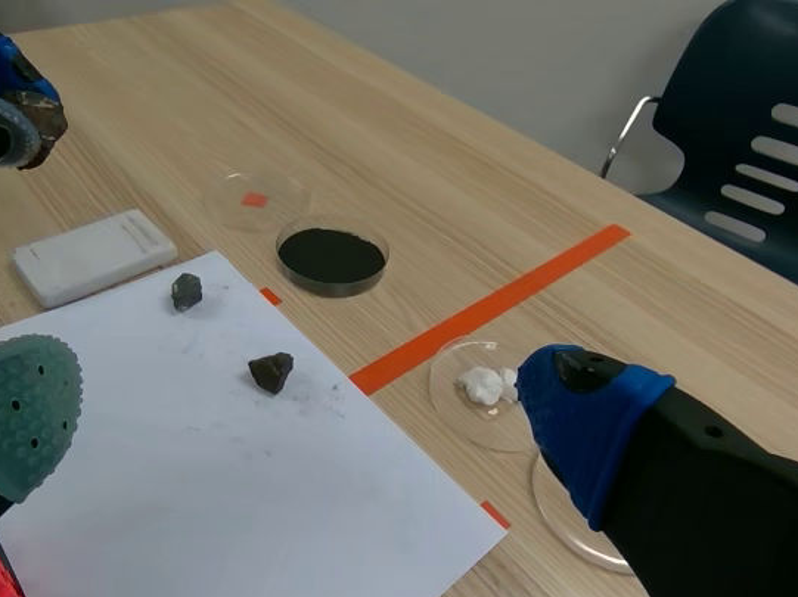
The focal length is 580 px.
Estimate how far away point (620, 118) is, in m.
1.094
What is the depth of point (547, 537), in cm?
31.8
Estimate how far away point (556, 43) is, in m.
1.052
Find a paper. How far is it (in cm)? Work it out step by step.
Position in the image: (230, 541)
Edges: (19, 580), (381, 411)
Apparent size = √((381 − 19)² + (580 − 411)²) = 400 px
True size ≈ 21.2 cm
Depth = focal length × true size / apparent size = 580 × 21.2 / 400 = 30.7 cm
